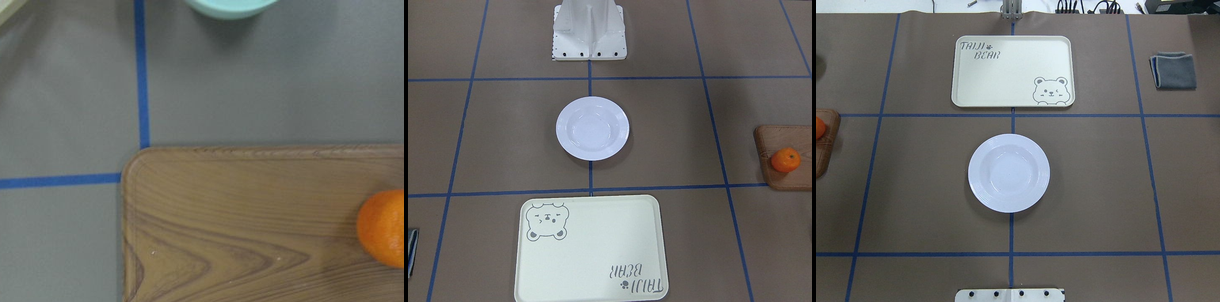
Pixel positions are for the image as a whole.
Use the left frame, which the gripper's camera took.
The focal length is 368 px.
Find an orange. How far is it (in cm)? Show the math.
Pixel: (390, 229)
Edge pixels: (387, 191), (387, 265)
Size in pixels = 265 − 191 = 74 px
Actual size ≈ 6.6 cm
Distance = focal length × actual size / size in pixels = 368 × 6.6 / 74 = 32.8 cm
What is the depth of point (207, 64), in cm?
37.1
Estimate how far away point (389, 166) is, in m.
0.359
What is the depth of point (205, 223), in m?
0.360
